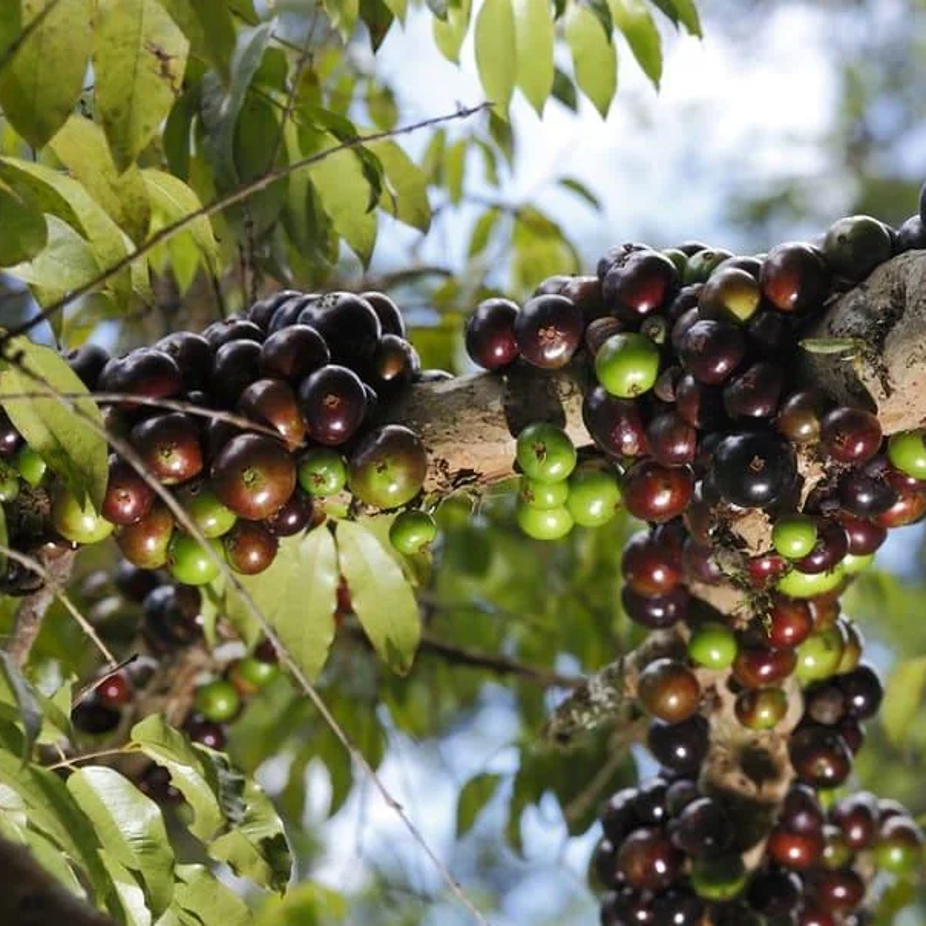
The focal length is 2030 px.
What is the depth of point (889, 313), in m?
0.536
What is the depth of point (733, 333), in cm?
53.6
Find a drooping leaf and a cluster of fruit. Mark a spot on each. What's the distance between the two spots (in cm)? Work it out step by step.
Drooping leaf: at (55, 417), depth ≈ 50.7 cm
Cluster of fruit: at (246, 434), depth ≈ 54.5 cm
Gap in the image plane ≈ 3.9 cm
Depth gap = 54.5 − 50.7 = 3.8 cm
Total distance = √(gap in the image plane² + depth gap²) = √(3.9² + 3.8²) = 5.4 cm
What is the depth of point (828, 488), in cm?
56.0
